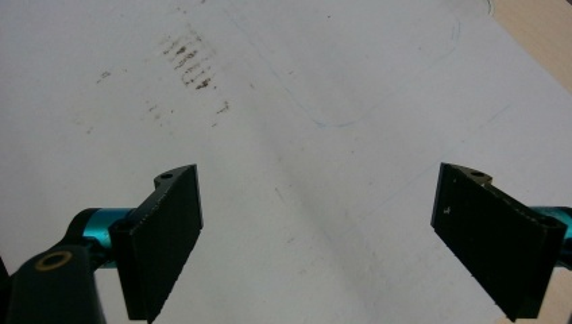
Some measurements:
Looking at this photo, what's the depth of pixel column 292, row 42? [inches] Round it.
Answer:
11
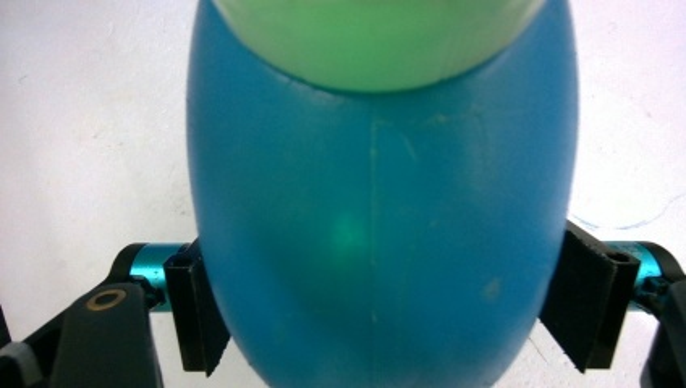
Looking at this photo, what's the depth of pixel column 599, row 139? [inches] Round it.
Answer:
8
